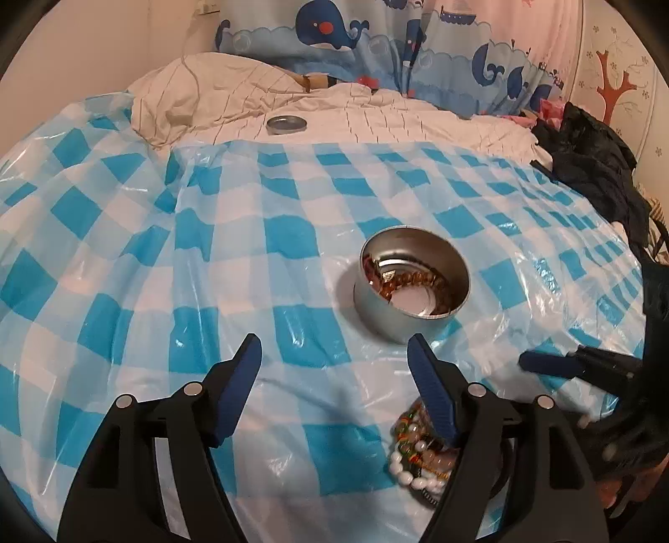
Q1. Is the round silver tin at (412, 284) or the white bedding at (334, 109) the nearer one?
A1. the round silver tin

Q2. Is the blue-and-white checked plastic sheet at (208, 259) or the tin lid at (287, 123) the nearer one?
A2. the blue-and-white checked plastic sheet

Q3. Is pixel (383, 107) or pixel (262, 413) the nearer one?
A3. pixel (262, 413)

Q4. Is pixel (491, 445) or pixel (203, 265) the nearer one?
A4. pixel (491, 445)

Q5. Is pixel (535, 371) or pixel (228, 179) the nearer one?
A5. pixel (535, 371)

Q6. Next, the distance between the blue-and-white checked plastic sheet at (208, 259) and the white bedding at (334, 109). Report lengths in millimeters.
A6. ~647 millimetres

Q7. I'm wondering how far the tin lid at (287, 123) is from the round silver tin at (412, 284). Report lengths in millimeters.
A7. ~533 millimetres

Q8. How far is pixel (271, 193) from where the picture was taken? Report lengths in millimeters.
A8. ~300 millimetres

